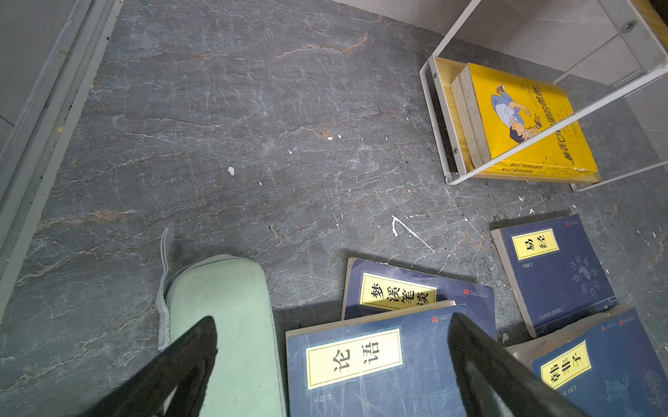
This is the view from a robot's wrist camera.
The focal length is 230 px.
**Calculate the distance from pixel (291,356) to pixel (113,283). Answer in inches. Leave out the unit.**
6.4

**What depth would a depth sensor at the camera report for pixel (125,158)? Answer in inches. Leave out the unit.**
9.3

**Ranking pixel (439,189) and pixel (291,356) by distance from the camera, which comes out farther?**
pixel (439,189)

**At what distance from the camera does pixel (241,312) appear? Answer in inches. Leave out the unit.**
7.5

